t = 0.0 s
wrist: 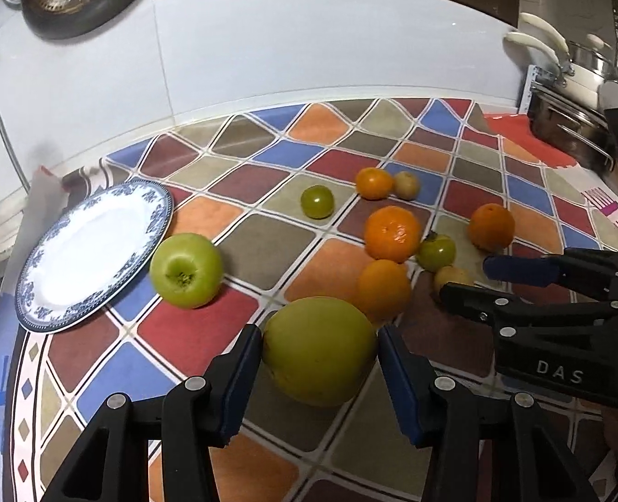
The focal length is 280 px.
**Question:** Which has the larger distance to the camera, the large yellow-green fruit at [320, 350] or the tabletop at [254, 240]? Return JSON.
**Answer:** {"value": "tabletop"}

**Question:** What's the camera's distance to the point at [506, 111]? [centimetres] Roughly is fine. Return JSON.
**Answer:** {"value_cm": 46}

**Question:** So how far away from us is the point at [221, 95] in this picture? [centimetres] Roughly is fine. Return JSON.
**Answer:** {"value_cm": 34}

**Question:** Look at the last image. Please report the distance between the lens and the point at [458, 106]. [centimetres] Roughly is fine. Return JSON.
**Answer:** {"value_cm": 41}

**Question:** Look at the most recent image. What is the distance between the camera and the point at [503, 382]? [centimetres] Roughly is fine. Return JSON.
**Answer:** {"value_cm": 12}

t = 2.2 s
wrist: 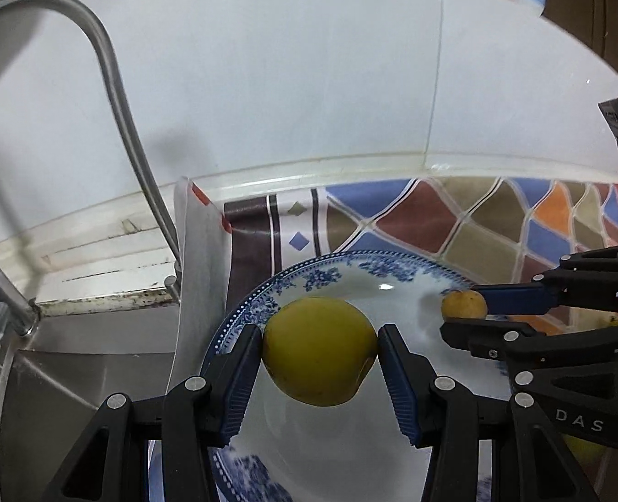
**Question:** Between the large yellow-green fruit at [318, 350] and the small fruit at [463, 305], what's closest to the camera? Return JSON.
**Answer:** {"value": "large yellow-green fruit"}

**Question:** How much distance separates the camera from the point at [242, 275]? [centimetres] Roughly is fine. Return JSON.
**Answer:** {"value_cm": 22}

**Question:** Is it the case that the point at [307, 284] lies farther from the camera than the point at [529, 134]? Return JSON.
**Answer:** {"value": false}

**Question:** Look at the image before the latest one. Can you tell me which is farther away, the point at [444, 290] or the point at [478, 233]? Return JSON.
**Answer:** {"value": "point at [478, 233]"}

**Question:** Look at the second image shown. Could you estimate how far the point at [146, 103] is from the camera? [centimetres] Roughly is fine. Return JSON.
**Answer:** {"value_cm": 18}

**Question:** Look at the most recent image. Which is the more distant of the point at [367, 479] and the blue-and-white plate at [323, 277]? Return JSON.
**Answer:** {"value": "blue-and-white plate at [323, 277]"}

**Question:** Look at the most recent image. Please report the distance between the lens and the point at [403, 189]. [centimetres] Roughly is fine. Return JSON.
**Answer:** {"value_cm": 24}

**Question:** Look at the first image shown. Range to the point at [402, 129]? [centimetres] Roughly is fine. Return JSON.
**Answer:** {"value_cm": 39}

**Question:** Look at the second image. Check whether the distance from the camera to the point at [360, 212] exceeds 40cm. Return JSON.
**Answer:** {"value": false}

